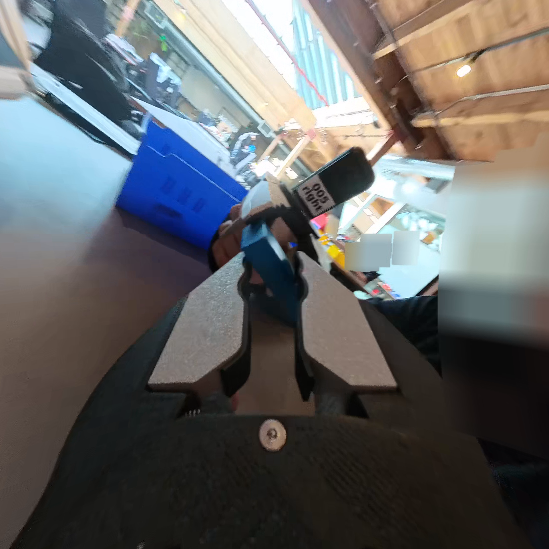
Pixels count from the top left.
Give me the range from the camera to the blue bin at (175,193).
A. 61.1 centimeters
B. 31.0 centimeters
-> B
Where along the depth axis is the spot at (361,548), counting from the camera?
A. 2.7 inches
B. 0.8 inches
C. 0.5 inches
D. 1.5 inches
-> D
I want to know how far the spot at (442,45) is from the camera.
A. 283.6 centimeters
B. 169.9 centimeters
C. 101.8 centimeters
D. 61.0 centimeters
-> A
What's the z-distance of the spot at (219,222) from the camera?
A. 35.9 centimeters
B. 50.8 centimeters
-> A
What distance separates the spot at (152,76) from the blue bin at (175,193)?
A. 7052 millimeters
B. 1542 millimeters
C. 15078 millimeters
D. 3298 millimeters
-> D
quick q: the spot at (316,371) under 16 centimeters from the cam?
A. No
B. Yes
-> B
